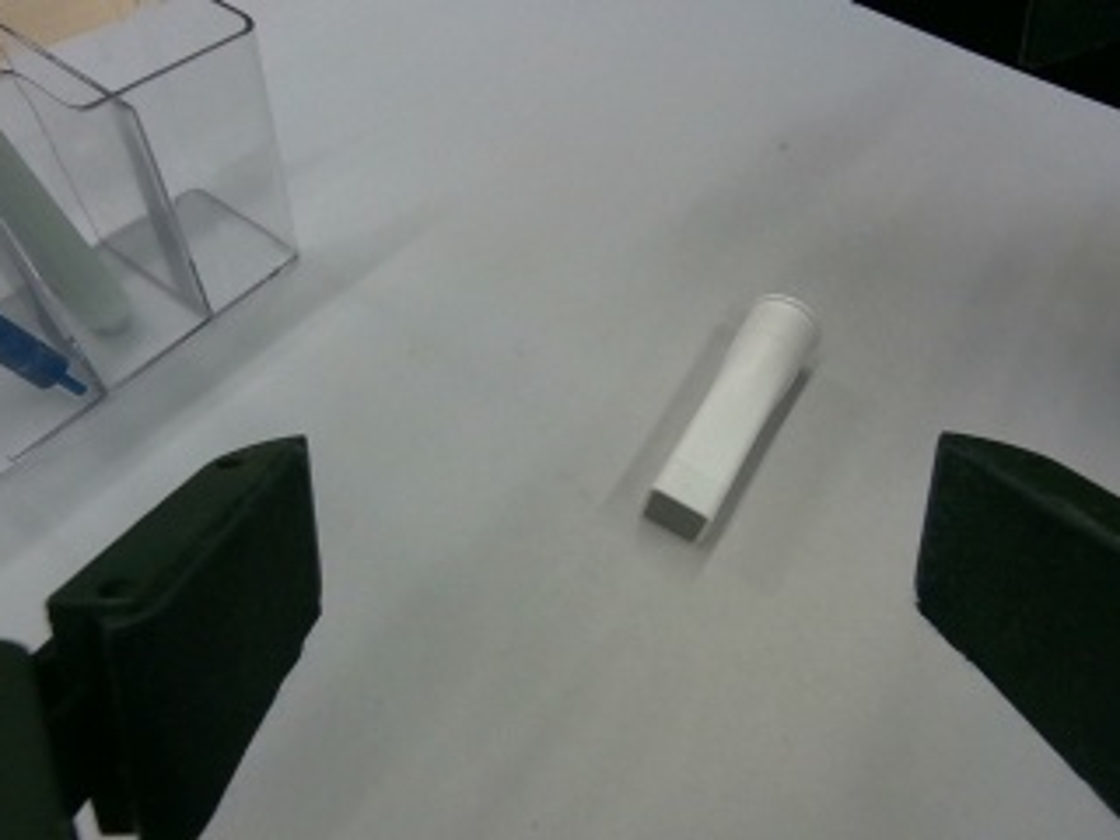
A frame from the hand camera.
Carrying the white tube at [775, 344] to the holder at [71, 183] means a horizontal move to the left in the frame.
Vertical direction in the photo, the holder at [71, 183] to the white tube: down.
